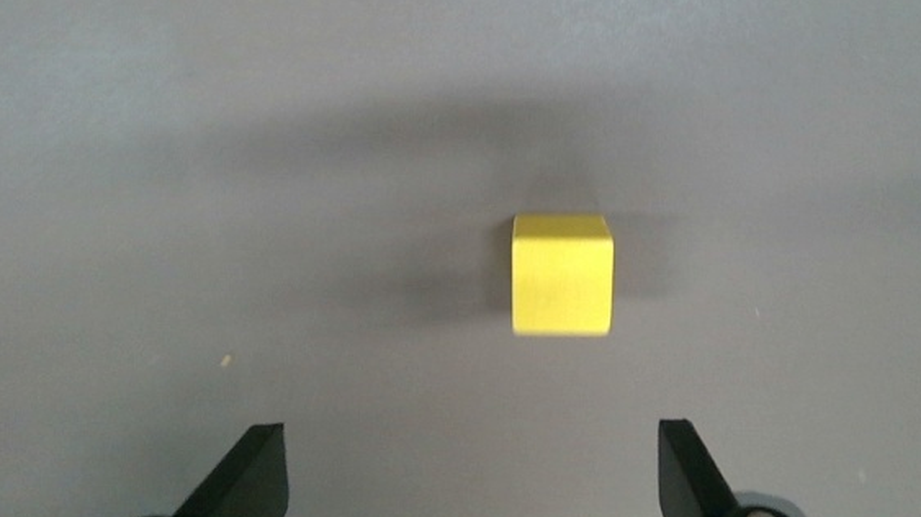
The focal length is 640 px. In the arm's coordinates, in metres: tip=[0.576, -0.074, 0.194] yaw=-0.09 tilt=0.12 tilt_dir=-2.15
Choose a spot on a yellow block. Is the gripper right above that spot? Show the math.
Yellow block: at (563, 252)
Going straight down, the gripper lands at: (511, 229)
Error right in the image ≈ 0.028 m
Error up in the image ≈ 0.000 m
Image right, in the arm's axes = (cos(yaw), sin(yaw)) = (cos(-0.09), sin(-0.09)) = (0.996, -0.090)
Image up, in the arm's axes = (-sin(yaw), cos(yaw)) = (0.090, 0.996)
Move = error right · image right + error up · image up = 0.028 · (0.996, -0.090) + 0.000 · (0.090, 0.996) = (0.028, -0.003) m
New position = tip + move = (0.576, -0.074) + (0.028, -0.003) = (0.604, -0.077) m
Distance to move = √(0.028² + (-0.003)²) = 0.028 m
Lined up (within 0.02 m)? 0.028 ≥ 0.02, so no
